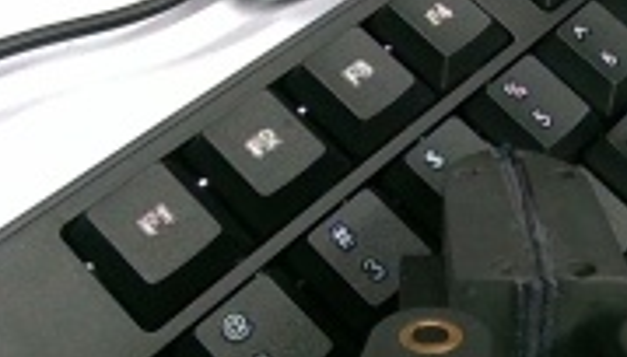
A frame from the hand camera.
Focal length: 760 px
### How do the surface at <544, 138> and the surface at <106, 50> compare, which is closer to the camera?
The surface at <544, 138>.

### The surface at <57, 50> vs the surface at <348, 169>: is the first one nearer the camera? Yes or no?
No.

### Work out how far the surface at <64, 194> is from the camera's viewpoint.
Around 112 mm.

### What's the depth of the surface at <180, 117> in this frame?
Around 119 mm.

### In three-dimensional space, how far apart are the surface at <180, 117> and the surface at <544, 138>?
Around 56 mm.

